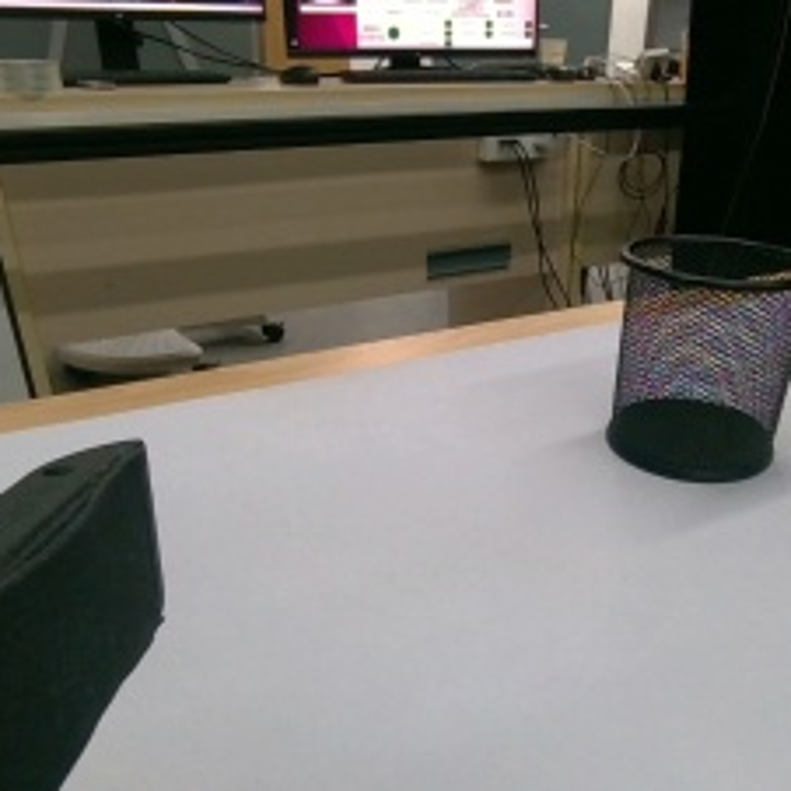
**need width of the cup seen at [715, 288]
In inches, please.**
2.9 in

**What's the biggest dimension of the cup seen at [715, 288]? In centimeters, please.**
12.5 cm

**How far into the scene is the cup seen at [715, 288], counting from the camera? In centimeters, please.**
31.7 cm

